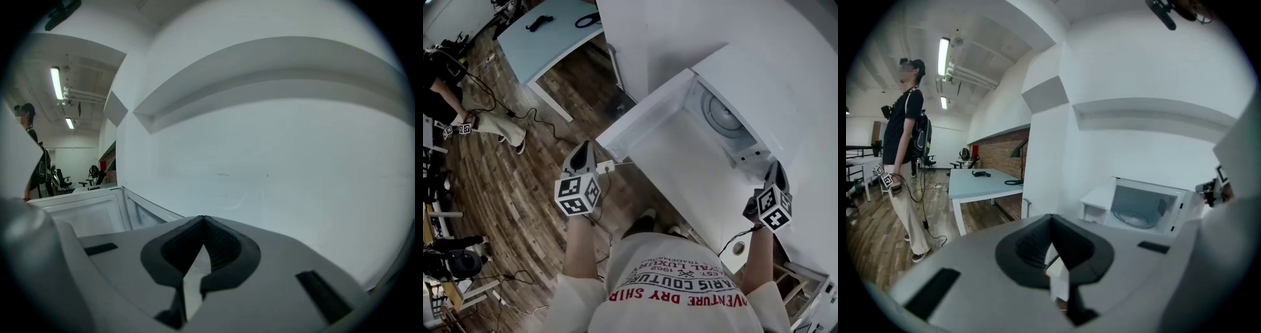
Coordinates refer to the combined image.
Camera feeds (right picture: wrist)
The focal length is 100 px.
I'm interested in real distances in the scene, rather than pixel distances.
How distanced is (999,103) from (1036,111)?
1.315 meters

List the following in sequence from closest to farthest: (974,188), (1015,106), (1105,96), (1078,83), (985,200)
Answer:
(1105,96) < (1078,83) < (974,188) < (1015,106) < (985,200)

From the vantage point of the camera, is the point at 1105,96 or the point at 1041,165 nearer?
the point at 1105,96

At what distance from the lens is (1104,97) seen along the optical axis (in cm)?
50.4

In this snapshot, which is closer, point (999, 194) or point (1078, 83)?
point (1078, 83)

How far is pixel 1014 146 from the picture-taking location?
4.437 ft

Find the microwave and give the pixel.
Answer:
(1147, 205)

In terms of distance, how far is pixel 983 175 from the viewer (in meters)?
1.103

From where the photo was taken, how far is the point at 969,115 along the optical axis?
3454 mm

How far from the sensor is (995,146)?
1.783 metres

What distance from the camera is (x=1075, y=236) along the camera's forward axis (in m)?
0.068

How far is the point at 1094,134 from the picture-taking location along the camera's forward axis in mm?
706

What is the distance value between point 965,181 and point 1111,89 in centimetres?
141.9

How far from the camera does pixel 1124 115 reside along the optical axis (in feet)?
1.863

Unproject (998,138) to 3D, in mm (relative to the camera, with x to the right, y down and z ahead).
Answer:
(-1080, -541, 1727)

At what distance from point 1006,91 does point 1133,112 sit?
1921 mm

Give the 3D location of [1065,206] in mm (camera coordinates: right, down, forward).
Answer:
(94, 311, 727)

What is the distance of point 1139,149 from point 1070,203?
25.71 inches
